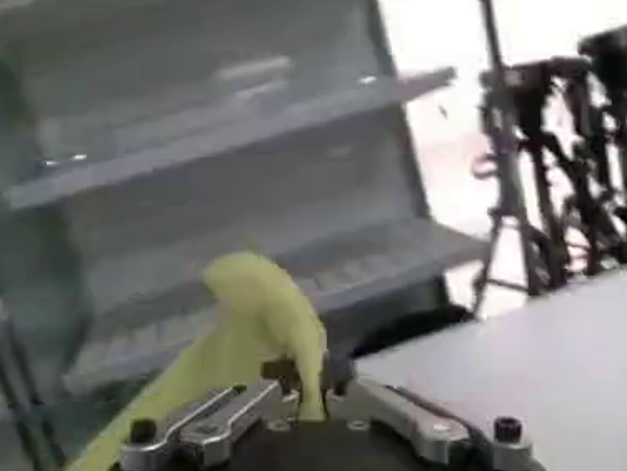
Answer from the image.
Query: From the camera, how far is the spot at (x=549, y=197), in cm? A rough figure will do.
Result: I'd say 133cm.
Query: Along the optical axis, what's the offset from the spot at (x=611, y=363) to the spot at (x=317, y=20), in cm? A rough figure will do.
Result: by 86cm
Query: How far does the spot at (x=496, y=329) lie from the point of view of this shot, in cm? A rough figure will do.
Result: 67cm.
Query: What's the spatial distance between the spot at (x=611, y=363) and the spot at (x=549, y=197), in cm? A rough figure will do.
Result: 84cm
